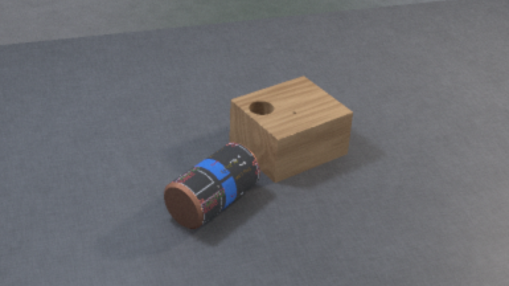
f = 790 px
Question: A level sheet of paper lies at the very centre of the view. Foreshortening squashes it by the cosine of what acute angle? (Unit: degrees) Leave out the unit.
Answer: 54

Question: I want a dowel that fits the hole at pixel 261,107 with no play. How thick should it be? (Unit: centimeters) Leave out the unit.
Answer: 4

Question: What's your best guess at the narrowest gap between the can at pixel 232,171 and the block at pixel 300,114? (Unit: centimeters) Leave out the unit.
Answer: 3

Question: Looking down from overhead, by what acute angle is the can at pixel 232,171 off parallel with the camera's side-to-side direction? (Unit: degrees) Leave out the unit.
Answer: 52

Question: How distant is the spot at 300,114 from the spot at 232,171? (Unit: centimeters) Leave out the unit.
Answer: 15

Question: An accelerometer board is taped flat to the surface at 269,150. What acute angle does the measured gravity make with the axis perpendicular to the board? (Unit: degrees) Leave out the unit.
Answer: 90

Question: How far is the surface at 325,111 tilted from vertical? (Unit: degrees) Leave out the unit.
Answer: 90

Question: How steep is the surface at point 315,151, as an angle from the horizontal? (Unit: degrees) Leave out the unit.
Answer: 90

